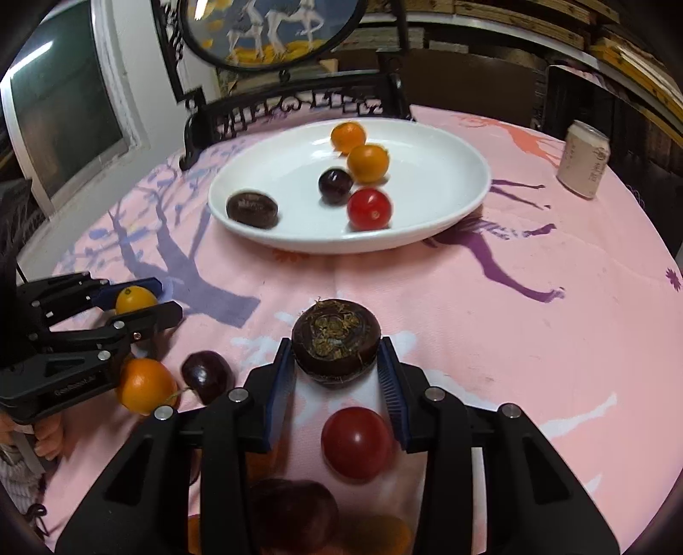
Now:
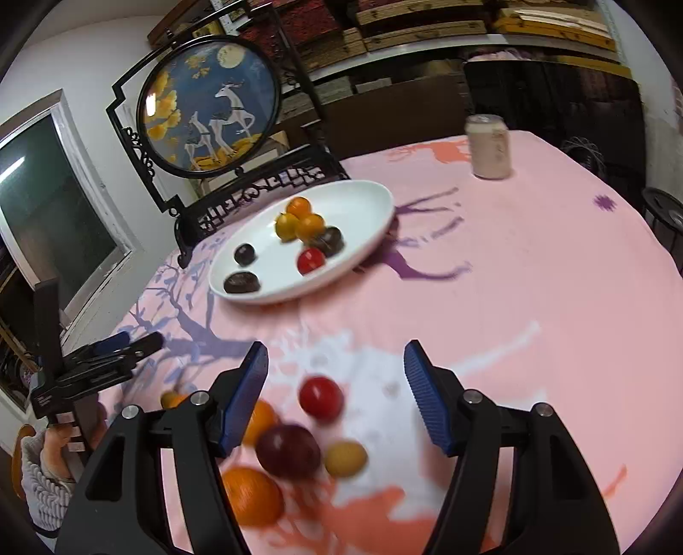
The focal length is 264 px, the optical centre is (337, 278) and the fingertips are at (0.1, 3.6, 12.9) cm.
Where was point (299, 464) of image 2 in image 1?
[310, 541]
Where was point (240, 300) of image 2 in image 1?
[246, 234]
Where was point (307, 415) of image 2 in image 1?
[330, 466]
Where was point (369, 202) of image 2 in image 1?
[453, 162]
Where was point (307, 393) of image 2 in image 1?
[341, 437]
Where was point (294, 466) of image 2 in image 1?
[304, 544]
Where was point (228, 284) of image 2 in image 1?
[235, 204]
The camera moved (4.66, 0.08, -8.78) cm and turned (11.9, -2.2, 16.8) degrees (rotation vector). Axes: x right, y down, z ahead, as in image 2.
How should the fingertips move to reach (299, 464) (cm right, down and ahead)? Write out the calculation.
Same point in image 1: (310, 541)
Lens distortion: too large to triangulate
Depth by eye ≈ 12.2 cm
Right of the camera ≈ -2.2 cm
Down from the camera ≈ 10.6 cm
From the fingertips = (right, down, depth) − fingertips = (-2.2, 10.6, 12.2) − (0.1, 3.6, 12.9) = (-2.3, 7.0, -0.7) cm
Would the fingertips close on that exact spot? no
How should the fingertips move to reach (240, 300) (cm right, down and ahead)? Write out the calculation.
Same point in image 1: (246, 234)
Lens distortion: too large to triangulate
Depth by eye ≈ 24.6 cm
Right of the camera ≈ -9.6 cm
Down from the camera ≈ 2.1 cm
From the fingertips = (right, down, depth) − fingertips = (-9.6, 2.1, 24.6) − (0.1, 3.6, 12.9) = (-9.7, -1.5, 11.7) cm
Would the fingertips close on that exact spot? no
